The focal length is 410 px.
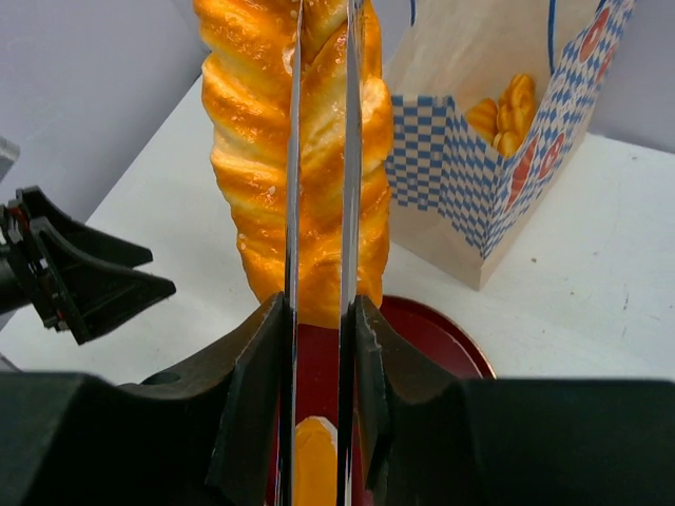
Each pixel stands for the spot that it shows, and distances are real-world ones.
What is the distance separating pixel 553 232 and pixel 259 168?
0.468 m

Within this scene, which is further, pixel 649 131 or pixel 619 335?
pixel 649 131

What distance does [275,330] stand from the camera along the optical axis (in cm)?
12.2

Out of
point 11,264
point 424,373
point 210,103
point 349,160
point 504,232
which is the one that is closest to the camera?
point 424,373

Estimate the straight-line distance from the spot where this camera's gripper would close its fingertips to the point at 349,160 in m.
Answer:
0.063

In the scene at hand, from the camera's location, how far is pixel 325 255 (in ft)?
0.648

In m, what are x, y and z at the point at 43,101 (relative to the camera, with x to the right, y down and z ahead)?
(-0.475, -0.255, 0.660)

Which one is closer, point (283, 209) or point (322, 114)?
point (322, 114)

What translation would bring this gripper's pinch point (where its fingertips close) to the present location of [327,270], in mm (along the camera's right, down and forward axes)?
(1, -11, 47)

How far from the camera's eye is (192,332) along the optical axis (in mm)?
603

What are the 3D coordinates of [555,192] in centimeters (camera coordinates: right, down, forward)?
(29.9, -9.2, 56.4)

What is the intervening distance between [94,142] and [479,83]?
0.672 meters

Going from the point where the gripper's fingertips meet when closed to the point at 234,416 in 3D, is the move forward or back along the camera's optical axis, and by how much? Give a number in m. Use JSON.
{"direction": "back", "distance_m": 0.074}

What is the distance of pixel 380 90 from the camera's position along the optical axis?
177 mm

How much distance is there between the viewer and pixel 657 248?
0.504 meters

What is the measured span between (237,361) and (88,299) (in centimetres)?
29.5

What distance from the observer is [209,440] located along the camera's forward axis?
6.1cm

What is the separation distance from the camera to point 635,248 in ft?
1.672

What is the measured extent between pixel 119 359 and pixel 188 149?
0.388 m

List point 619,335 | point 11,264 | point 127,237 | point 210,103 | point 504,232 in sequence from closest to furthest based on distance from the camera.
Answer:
point 210,103
point 11,264
point 504,232
point 619,335
point 127,237

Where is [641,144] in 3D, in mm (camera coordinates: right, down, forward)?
(422, -159, 566)

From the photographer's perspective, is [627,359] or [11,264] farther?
[627,359]

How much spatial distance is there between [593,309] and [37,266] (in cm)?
56.6

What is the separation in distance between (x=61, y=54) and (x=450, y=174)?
663mm

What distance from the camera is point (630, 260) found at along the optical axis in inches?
19.86

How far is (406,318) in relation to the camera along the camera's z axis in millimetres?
535

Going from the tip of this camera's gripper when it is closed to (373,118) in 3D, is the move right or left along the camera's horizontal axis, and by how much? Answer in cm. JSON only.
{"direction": "right", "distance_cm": 2.2}
